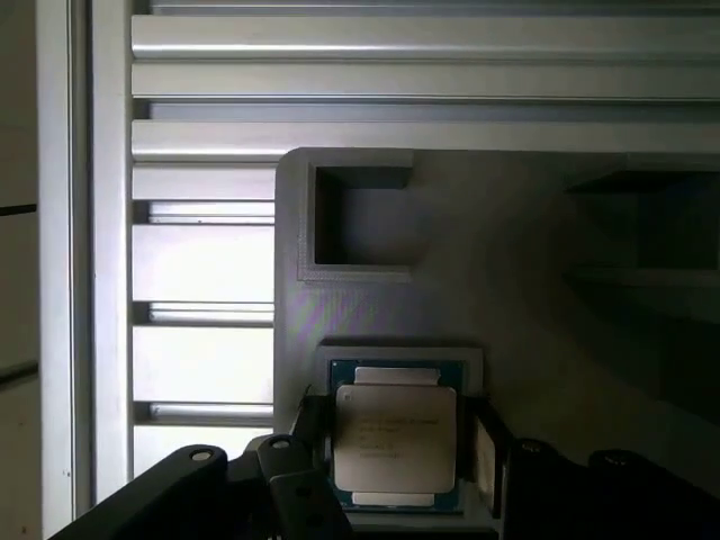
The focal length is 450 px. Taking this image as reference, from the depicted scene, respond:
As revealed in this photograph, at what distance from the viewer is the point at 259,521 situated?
101mm

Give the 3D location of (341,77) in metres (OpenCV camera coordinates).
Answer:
(-0.007, -0.076, 0.169)

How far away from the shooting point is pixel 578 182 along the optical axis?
0.155 metres

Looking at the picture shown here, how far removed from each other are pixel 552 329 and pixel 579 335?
1.0cm

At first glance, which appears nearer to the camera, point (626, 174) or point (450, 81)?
point (626, 174)

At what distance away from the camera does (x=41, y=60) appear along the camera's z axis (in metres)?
0.168

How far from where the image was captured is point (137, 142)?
0.559ft

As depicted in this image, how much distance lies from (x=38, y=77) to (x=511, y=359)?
20.9 centimetres

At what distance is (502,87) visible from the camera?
0.551 ft

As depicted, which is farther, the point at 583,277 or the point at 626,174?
the point at 583,277

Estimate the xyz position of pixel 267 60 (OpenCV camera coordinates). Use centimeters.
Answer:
(-3.6, -8.3, 17.0)

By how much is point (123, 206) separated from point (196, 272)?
0.039 m

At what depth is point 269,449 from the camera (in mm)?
107

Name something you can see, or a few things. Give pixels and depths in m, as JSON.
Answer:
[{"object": "cpu", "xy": [396, 432], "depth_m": 0.155}]

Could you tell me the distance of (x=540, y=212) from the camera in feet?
0.536

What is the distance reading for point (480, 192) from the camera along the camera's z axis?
0.537 ft

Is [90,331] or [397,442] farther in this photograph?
[90,331]

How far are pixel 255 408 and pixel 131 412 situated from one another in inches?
1.98
